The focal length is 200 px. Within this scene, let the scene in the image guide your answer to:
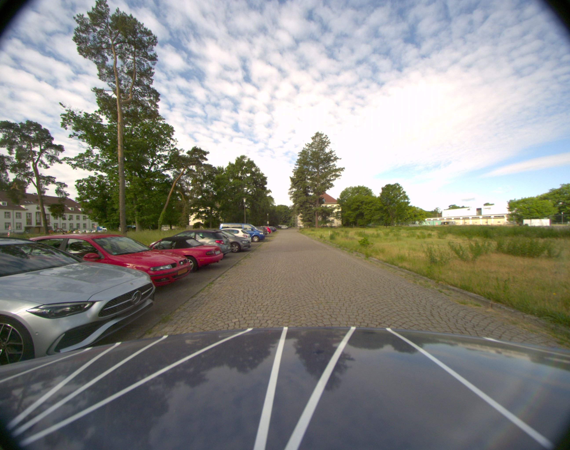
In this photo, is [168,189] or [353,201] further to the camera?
[353,201]

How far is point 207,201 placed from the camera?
171ft

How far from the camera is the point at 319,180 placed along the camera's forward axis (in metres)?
59.4

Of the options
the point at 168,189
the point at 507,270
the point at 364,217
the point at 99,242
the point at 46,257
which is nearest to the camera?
the point at 46,257

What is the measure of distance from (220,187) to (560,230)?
206ft

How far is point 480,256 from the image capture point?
8.36 meters

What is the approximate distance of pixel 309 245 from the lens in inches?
626

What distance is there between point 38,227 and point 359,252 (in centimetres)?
12022

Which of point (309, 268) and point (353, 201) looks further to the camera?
point (353, 201)

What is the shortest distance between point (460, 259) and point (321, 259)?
532cm

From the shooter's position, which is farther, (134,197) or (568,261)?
(134,197)

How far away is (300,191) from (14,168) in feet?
193

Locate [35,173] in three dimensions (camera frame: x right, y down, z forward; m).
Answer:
(-47.50, -10.14, 37.88)

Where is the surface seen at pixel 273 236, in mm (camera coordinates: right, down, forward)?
(-1940, 1511, 30795)

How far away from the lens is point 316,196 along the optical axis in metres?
58.2

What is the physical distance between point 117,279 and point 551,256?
14728mm

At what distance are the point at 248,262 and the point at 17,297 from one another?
756 centimetres

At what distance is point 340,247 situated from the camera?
1410 centimetres

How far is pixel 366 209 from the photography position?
60379 mm

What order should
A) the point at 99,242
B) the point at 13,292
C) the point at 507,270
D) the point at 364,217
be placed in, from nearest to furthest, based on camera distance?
the point at 13,292 → the point at 99,242 → the point at 507,270 → the point at 364,217

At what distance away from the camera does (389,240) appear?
55.3 feet

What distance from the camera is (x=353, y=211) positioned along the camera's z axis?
64.8 m

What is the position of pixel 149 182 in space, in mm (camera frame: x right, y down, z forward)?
(-28543, -9348, 41783)
